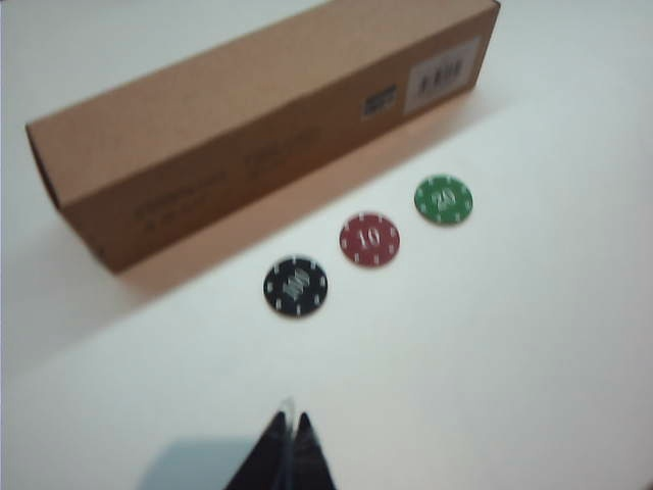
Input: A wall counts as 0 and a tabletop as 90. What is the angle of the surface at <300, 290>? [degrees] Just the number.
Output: 89
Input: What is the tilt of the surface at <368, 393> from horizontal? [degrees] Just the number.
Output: 0
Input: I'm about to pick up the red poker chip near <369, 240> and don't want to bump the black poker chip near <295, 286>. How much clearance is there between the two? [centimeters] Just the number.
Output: 1.9
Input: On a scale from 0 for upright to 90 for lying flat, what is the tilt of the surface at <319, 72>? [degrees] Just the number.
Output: 90
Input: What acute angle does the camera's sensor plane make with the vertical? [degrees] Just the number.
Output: 61
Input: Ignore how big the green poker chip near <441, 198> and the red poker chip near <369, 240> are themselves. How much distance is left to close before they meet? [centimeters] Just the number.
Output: 2.1
